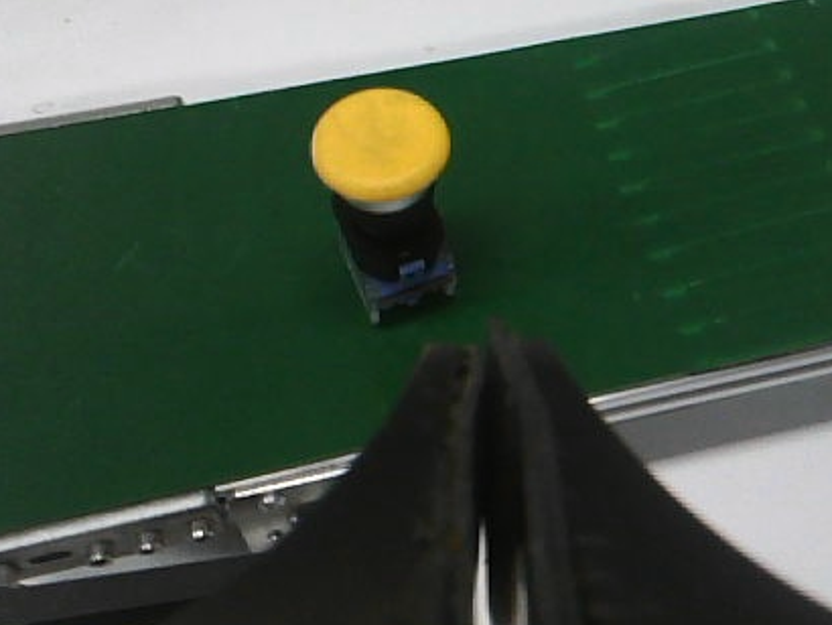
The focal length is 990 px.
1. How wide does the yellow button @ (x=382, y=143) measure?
It measures about 3.7 cm.
